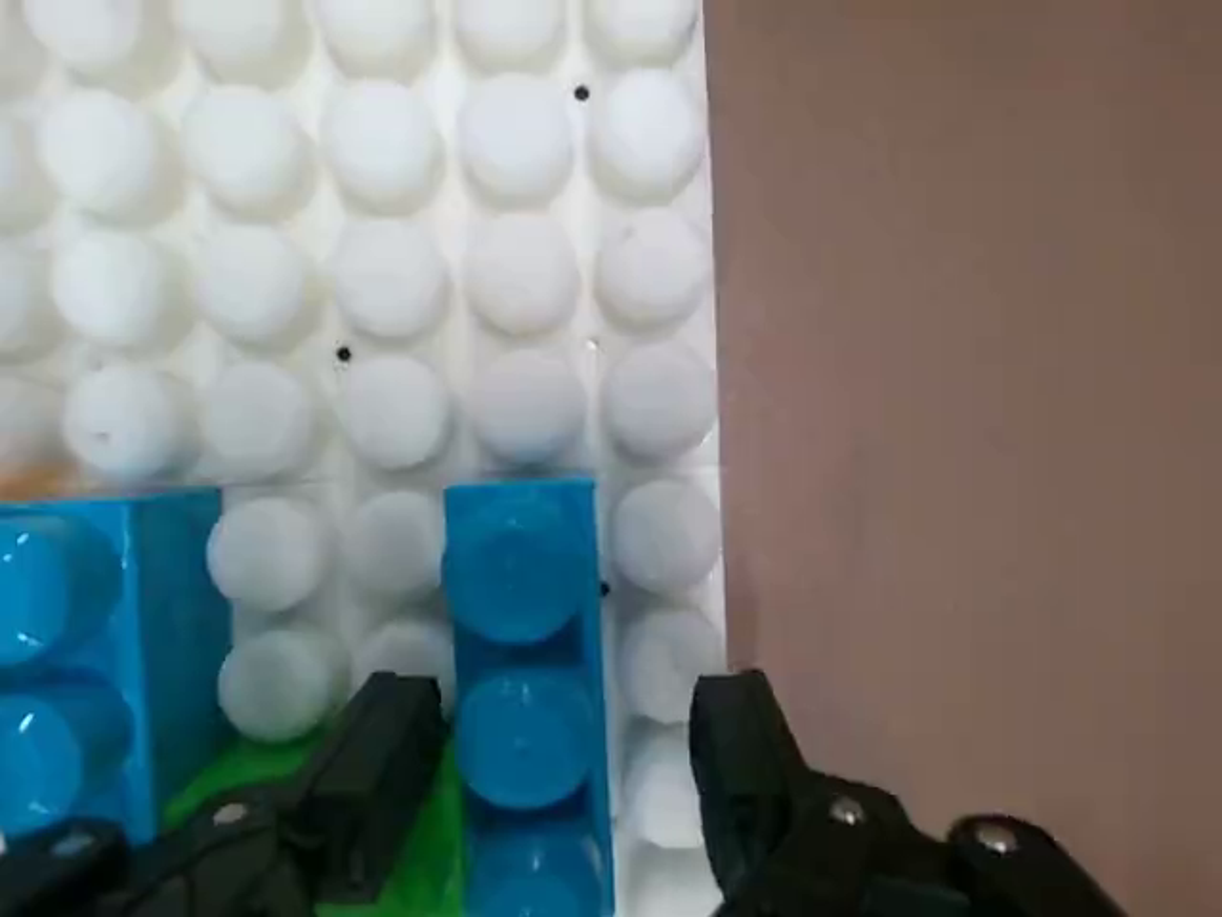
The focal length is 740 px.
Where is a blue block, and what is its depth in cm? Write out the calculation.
Location: (520, 650)
Opposite edges: (458, 702), (606, 696)
Apparent span = √((606 − 458)² + (702 − 696)²) = 148 px
True span ≈ 2.9 cm
Depth = focal length × true span / apparent span = 740 × 2.9 / 148 = 14.5 cm
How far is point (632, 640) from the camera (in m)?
0.18
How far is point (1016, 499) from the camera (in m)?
0.21
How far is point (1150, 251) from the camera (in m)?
0.21
